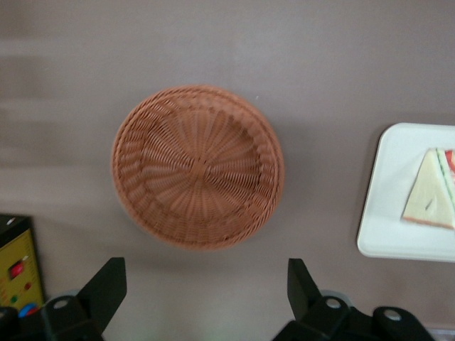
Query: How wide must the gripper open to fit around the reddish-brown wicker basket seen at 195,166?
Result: 29.1 centimeters
